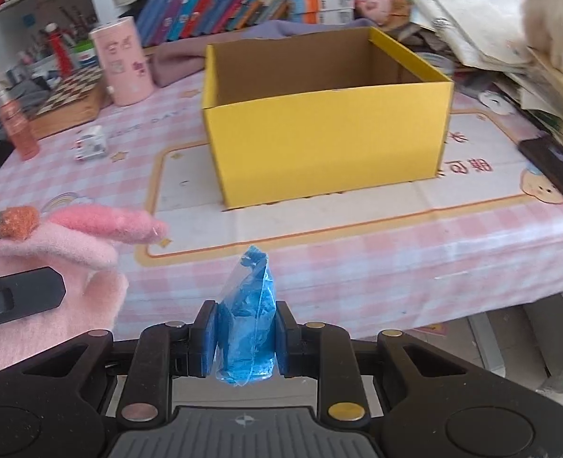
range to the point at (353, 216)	14in
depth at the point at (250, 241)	13in
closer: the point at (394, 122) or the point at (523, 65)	the point at (394, 122)
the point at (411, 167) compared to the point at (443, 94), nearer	the point at (443, 94)
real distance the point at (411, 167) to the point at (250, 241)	7in
